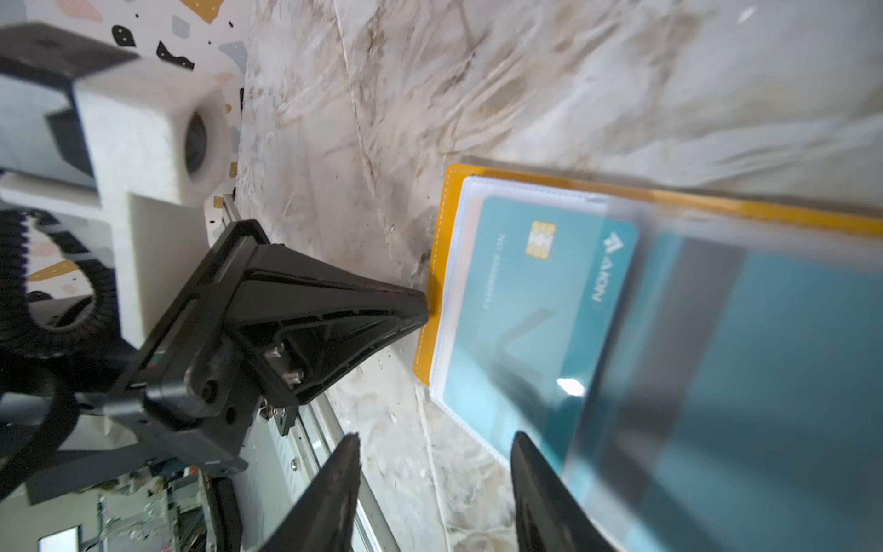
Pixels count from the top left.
My fingers reach the teal credit card @ (550, 255) once I move 3.9 centimeters right, 4.7 centimeters up and 3.0 centimeters forward.
